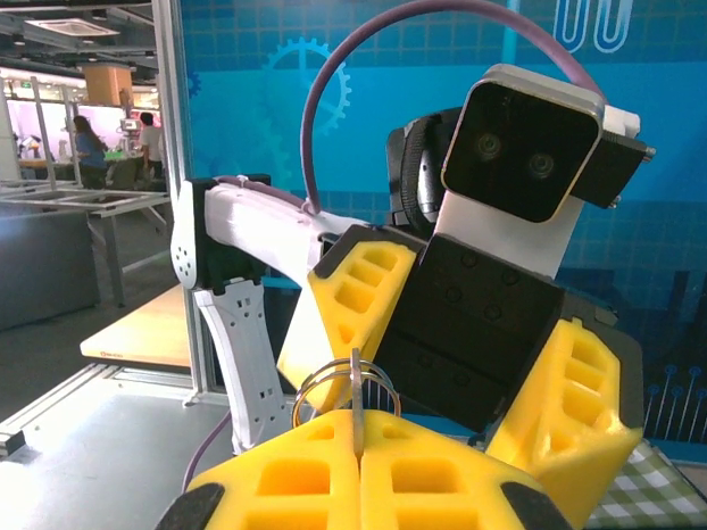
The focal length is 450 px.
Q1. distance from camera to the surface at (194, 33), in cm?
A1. 71.1

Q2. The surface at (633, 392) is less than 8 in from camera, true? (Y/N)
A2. Y

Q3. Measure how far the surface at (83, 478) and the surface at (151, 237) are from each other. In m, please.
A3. 3.968

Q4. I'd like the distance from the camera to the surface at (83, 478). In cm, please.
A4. 65.9

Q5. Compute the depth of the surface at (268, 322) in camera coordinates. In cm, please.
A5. 84.1

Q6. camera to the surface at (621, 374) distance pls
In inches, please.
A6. 5.0

